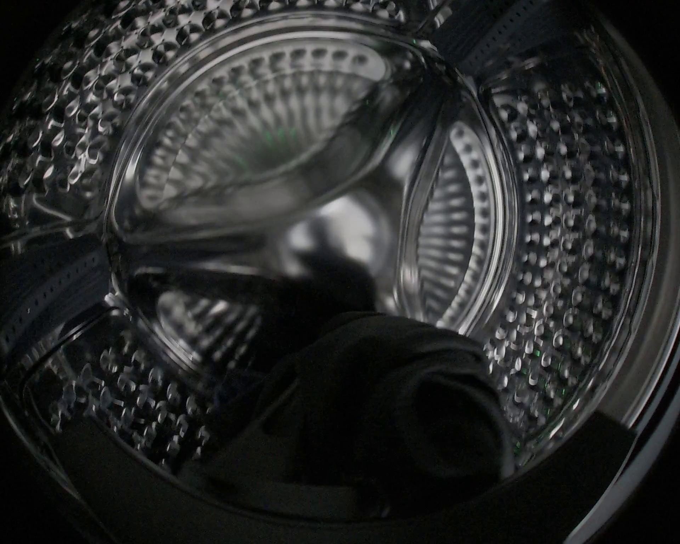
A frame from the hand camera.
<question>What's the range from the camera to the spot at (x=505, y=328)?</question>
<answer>Roughly 19.5 centimetres from the viewpoint.</answer>
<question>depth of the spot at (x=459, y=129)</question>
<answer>I'd estimate 15.9 centimetres.</answer>
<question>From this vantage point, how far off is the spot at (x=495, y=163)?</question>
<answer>Close to 18.0 centimetres.</answer>
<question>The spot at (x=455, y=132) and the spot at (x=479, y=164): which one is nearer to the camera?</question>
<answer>That would be the spot at (x=455, y=132).</answer>
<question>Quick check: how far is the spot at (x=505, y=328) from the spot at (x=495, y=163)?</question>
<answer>I'd say 22.9 centimetres.</answer>
